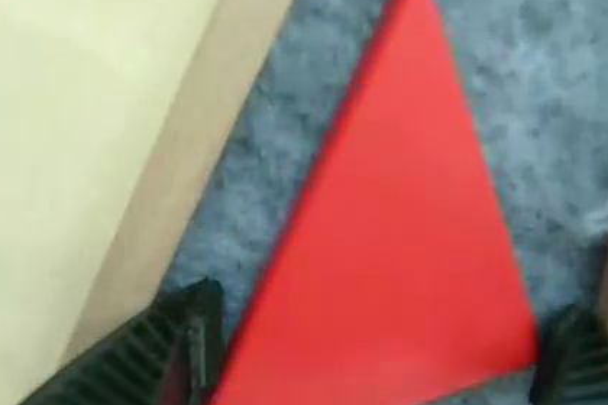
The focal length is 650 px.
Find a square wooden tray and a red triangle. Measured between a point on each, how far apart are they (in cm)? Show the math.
Square wooden tray: pixel (29, 23), depth ≈ 10.3 cm
Red triangle: pixel (390, 305), depth ≈ 10.8 cm
Gap across the image ≈ 7.3 cm
Depth gap = 10.8 - 10.3 = 0.5 cm
Distance = √(gap across the image² + depth gap²) = √(7.3² + 0.5²) = 7.3 cm
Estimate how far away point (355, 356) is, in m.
0.110
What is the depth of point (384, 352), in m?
0.110
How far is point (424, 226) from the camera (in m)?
0.105
